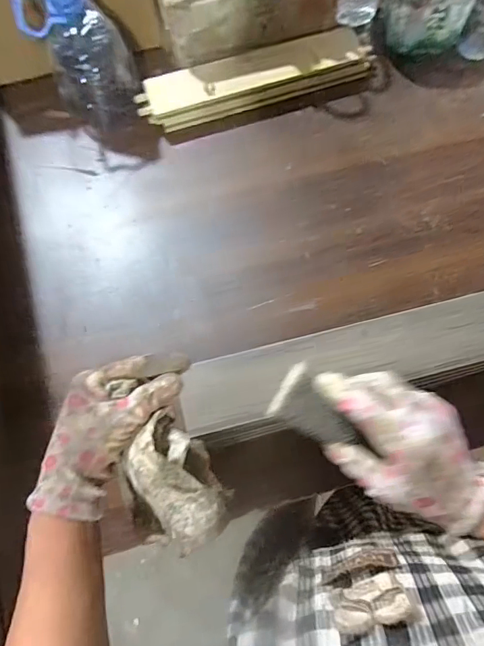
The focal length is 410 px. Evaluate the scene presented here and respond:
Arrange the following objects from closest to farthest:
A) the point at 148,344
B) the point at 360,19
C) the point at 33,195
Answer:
the point at 148,344 < the point at 33,195 < the point at 360,19

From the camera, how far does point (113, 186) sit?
0.568 m

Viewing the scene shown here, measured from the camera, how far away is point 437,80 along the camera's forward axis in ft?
1.965

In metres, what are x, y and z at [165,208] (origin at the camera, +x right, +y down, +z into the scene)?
(-0.092, -0.137, 0.552)

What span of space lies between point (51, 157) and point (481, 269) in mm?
562

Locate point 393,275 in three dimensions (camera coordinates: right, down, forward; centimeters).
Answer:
(18.7, -5.5, 50.0)

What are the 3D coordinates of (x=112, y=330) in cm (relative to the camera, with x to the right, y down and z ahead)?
(-14.9, 1.3, 50.0)

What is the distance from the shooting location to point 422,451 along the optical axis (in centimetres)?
26.1

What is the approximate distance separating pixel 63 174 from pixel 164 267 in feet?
0.591

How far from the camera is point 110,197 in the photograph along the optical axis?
562 millimetres

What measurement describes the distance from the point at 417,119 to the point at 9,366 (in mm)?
617

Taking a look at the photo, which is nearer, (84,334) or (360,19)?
(84,334)

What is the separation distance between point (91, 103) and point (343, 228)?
352 mm

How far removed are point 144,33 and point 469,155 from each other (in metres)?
0.453

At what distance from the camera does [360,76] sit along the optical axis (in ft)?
1.945

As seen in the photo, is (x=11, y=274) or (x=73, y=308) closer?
(x=73, y=308)

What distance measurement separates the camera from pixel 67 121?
60.9 cm

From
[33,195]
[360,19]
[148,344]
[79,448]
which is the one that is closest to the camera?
[79,448]

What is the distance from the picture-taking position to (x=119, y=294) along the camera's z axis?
20.32 inches

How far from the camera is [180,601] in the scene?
111.1cm

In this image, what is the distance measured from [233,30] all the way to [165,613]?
131.6 centimetres

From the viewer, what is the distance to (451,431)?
277 mm

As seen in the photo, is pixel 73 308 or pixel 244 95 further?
pixel 244 95
